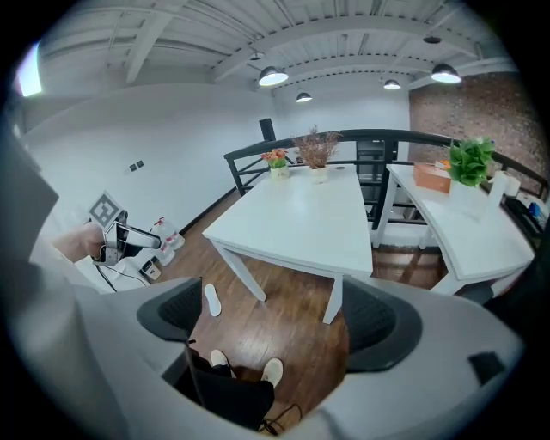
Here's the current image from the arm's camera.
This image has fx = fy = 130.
The 3D distance between point (198, 210) and the white desk near (301, 223) comes to 2.631 meters.
The estimated depth of the white desk near (301, 223) from the camera is 0.444 meters.
Weighing the white slipper near (211, 299) against point (189, 186) for camera distance, the nearer is the white slipper near (211, 299).
Looking at point (198, 210) and point (260, 186), the camera sits closer to point (260, 186).
In this image, the depth of point (306, 177) is roughly 0.772 meters.
From the viewpoint of this photo, point (329, 118) is 3.950 meters away.
Out of point (285, 271) and point (266, 334), the one further from the camera is point (285, 271).
